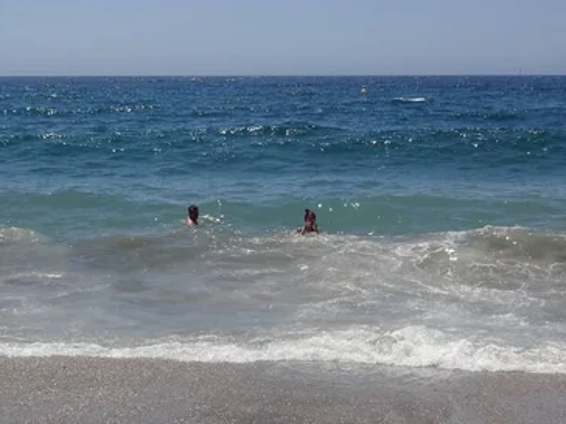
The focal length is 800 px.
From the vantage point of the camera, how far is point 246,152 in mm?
24256

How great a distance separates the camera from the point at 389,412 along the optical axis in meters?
6.13

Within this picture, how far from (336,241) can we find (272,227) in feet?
6.68

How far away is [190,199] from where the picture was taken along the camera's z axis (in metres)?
16.9

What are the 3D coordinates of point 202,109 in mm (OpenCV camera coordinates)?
(-4633, -5931, 46328)

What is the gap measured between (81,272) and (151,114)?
105ft

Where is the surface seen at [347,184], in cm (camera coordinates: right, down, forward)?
(152, -66, 1896)

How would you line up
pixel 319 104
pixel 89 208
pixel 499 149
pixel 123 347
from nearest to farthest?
pixel 123 347, pixel 89 208, pixel 499 149, pixel 319 104

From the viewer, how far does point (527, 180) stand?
63.5ft

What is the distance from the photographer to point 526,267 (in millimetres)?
11124

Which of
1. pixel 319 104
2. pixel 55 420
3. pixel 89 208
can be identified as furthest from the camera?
pixel 319 104

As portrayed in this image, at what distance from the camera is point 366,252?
11884 millimetres

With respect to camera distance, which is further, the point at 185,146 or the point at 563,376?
the point at 185,146

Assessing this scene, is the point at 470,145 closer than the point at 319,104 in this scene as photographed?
Yes

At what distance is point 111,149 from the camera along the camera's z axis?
83.4 ft

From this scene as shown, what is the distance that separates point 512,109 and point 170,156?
2506 cm

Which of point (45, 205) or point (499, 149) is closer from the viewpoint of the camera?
point (45, 205)

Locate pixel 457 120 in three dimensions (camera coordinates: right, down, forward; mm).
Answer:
(7728, -4055, 35586)

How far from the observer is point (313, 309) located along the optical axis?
9.04 metres

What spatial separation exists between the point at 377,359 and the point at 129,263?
5182 mm

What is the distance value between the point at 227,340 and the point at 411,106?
140 ft

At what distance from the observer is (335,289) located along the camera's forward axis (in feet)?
32.4

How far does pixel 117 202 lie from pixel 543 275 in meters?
8.93
